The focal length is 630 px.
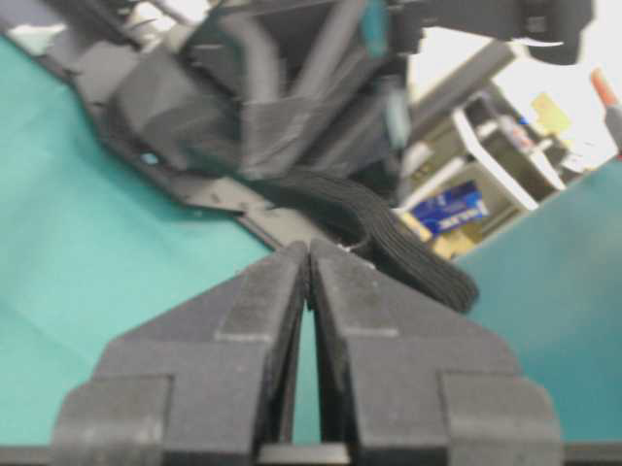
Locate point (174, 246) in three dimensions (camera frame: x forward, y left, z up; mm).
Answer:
(514, 102, -4)

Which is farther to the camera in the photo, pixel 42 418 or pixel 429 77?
pixel 429 77

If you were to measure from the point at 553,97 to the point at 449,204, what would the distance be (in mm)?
689

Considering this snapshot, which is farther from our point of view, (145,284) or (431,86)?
(431,86)

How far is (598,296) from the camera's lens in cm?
58.7

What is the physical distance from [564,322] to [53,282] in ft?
1.512

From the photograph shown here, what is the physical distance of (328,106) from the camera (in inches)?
8.15

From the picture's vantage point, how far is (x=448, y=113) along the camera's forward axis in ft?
8.401

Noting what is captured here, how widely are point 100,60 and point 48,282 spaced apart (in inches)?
10.46

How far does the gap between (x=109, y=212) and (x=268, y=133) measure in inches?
12.50

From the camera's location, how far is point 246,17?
24.2 centimetres

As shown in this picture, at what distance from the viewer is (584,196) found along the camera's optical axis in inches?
28.00

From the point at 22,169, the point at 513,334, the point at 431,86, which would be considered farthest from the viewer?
the point at 431,86

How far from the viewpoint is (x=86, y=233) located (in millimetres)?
450

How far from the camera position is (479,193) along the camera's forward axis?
268.2 centimetres

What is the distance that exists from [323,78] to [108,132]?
356 millimetres

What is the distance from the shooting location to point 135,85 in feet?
1.807

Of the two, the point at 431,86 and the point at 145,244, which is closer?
the point at 145,244

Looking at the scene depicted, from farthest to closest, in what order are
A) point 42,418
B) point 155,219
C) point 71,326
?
point 155,219, point 71,326, point 42,418

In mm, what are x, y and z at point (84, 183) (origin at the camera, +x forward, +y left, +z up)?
(482, 165, 44)

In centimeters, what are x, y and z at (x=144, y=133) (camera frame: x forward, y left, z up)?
(54.5, 13.4, 9.4)

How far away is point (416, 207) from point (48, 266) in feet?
8.167

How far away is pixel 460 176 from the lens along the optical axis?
2.787 m
